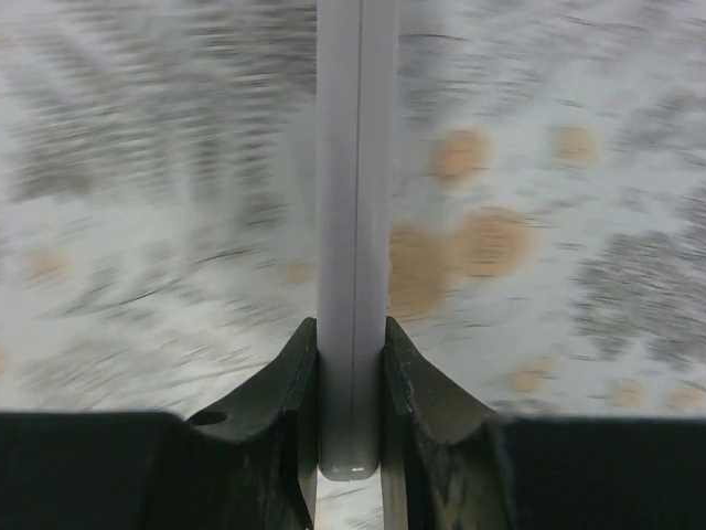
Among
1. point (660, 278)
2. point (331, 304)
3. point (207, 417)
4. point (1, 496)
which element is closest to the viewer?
point (1, 496)

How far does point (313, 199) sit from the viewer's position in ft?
0.646

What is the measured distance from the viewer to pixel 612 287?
20.4 centimetres

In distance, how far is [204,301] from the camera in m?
0.211

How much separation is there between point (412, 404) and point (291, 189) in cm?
13.2

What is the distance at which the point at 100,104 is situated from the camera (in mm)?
189

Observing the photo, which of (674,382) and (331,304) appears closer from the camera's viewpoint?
(331,304)

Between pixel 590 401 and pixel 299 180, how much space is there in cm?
16.6

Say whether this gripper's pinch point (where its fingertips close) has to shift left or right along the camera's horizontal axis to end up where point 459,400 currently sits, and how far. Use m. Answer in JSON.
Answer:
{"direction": "right", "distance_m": 0.019}

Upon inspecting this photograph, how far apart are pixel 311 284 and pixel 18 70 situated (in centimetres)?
14.3

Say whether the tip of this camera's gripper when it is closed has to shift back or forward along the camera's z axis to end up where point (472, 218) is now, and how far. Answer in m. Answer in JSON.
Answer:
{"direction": "forward", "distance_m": 0.048}

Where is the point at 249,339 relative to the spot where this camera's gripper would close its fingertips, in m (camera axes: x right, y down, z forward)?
(-0.046, 0.014, 0.066)

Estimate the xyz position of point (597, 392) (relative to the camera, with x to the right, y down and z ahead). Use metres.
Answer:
(0.113, 0.059, 0.218)

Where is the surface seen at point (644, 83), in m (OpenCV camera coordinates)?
(0.111, -0.069, 0.181)

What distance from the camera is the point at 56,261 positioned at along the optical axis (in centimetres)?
20.7

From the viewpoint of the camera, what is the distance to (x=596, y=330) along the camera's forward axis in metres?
0.210

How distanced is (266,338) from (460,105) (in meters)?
0.128

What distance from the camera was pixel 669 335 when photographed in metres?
0.209

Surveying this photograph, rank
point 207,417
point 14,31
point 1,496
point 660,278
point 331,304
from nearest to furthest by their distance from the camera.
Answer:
point 1,496 → point 207,417 → point 331,304 → point 14,31 → point 660,278

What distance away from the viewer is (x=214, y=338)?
0.215 m

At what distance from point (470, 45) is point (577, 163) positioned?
0.063 meters

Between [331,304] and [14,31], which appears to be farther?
[14,31]

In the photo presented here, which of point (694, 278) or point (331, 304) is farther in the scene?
point (694, 278)

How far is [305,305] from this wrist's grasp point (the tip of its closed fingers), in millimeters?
64

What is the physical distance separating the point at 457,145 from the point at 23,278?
196 mm

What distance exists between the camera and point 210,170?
195mm

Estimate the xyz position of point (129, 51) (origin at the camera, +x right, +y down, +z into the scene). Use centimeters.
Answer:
(-8.6, -8.2, 18.3)
